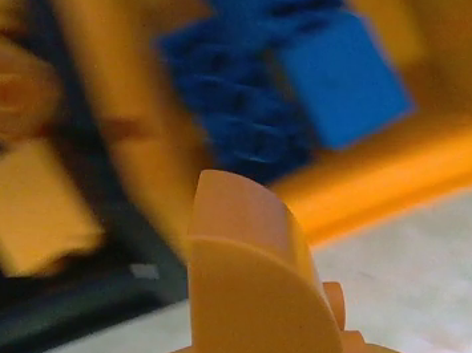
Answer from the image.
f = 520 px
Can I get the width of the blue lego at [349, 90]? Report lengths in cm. Just about 3.1 cm.
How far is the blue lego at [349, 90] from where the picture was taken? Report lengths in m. It's roughly 0.177 m from the lens.
